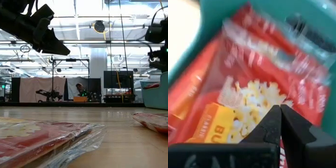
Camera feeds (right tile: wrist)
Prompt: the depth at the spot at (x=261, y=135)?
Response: 0.064 metres

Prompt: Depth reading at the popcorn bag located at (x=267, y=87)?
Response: 0.114 metres

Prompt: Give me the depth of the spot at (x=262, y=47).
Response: 0.119 metres

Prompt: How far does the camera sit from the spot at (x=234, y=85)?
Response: 0.108 metres

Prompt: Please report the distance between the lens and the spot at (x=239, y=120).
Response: 0.105 metres

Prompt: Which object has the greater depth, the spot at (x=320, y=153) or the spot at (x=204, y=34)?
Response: the spot at (x=204, y=34)

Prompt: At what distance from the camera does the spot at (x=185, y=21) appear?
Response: 0.200 metres

